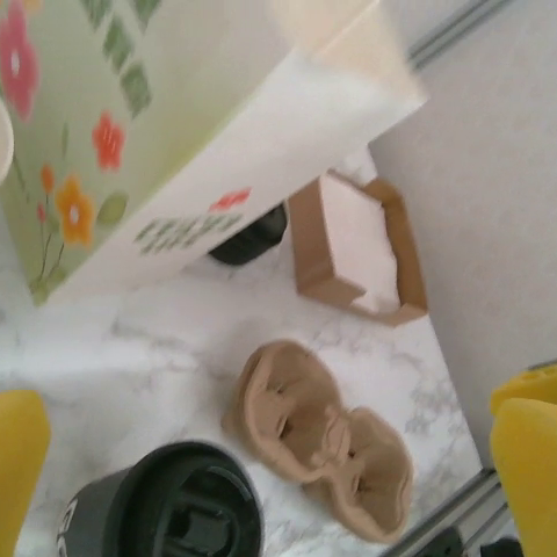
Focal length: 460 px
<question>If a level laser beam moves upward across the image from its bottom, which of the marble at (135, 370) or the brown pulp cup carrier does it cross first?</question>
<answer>the brown pulp cup carrier</answer>
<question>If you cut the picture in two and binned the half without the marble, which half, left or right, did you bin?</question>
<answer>right</answer>
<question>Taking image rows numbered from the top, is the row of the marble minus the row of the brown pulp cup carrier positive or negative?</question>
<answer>negative</answer>
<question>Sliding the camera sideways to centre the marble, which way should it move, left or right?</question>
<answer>left</answer>
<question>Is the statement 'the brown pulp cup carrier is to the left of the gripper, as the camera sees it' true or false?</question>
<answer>false</answer>
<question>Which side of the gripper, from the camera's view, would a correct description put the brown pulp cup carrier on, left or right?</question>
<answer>right</answer>
